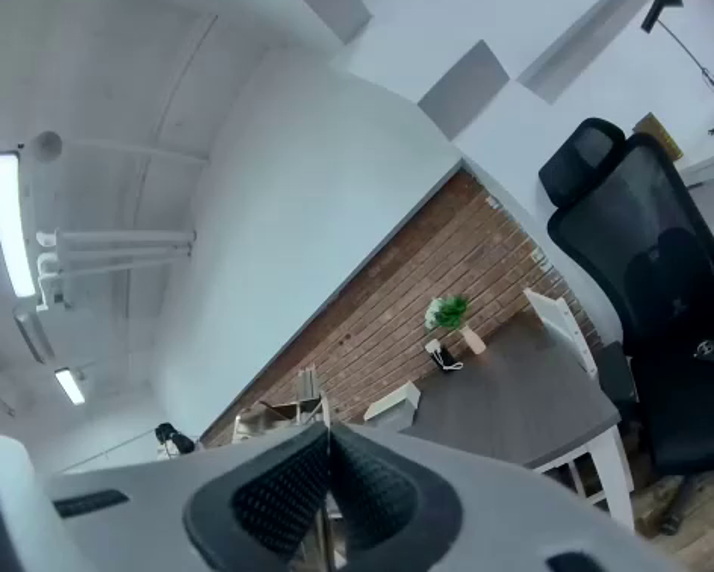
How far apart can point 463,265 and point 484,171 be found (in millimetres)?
420

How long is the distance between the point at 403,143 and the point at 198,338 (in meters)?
2.378

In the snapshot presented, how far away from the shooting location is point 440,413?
68.7 cm

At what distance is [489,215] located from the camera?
3.192 ft

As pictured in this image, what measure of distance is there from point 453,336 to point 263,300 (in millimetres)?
1170

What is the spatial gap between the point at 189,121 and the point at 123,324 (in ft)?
8.472

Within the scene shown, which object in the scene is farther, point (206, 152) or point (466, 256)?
point (206, 152)

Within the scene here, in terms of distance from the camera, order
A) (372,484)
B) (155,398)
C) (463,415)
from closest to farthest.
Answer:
1. (372,484)
2. (463,415)
3. (155,398)

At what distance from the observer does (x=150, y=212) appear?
1530 mm

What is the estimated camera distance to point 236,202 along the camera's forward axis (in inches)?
57.64

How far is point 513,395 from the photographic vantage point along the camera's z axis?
49.4 cm

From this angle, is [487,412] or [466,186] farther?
[466,186]

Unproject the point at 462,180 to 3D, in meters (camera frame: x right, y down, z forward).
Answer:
(0.495, -0.494, 1.005)

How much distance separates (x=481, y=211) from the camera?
0.985m

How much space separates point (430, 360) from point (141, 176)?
2.449m

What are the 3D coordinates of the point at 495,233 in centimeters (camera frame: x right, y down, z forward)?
(62.7, -24.3, 97.0)

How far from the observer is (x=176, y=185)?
5.122ft

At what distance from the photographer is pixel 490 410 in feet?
1.668

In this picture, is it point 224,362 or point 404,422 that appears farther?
point 224,362

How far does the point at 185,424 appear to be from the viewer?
2695 mm

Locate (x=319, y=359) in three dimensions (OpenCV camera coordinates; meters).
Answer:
(-0.245, 0.493, 1.460)

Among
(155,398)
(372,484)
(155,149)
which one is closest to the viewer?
(372,484)

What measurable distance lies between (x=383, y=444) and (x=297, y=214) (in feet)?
4.297
